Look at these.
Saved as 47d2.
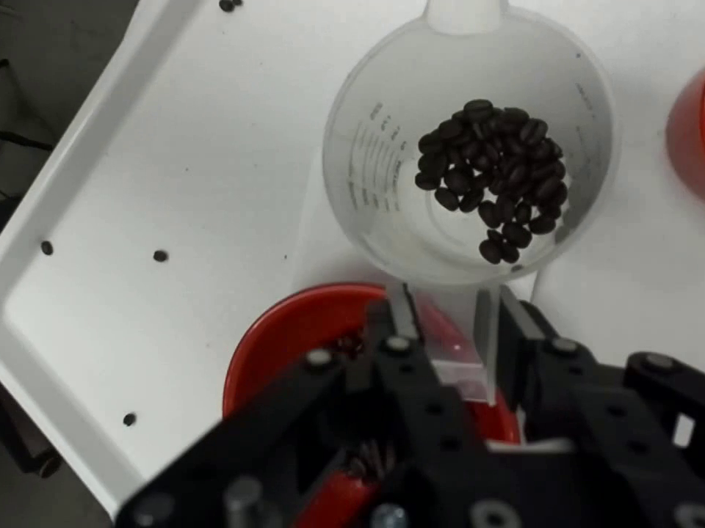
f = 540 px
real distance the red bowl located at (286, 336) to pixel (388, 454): 21 cm
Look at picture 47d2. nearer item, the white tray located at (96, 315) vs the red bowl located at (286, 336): the red bowl
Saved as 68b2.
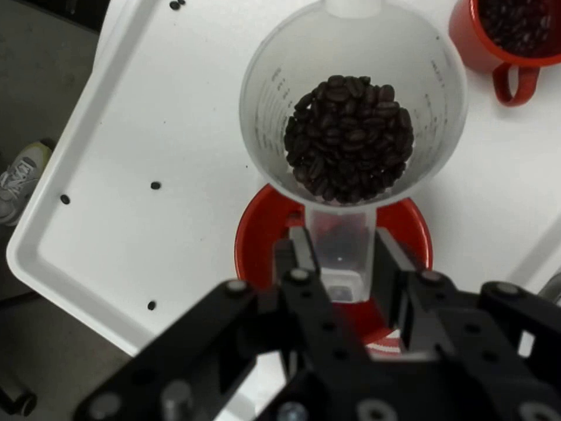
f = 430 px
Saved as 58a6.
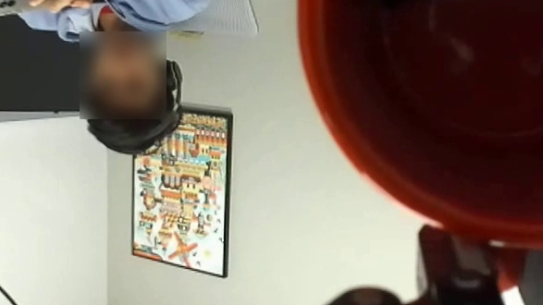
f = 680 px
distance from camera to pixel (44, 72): 241 cm
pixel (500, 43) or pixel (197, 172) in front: pixel (500, 43)
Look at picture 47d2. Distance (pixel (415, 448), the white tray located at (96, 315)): 39 cm
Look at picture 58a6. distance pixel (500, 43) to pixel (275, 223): 219 cm
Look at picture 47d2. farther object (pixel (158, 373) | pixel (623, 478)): pixel (158, 373)
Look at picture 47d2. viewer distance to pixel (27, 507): 150 cm
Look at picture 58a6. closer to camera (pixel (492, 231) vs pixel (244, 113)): pixel (492, 231)
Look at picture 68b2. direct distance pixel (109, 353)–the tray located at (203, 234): 109 cm
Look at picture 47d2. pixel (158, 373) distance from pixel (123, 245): 10 cm
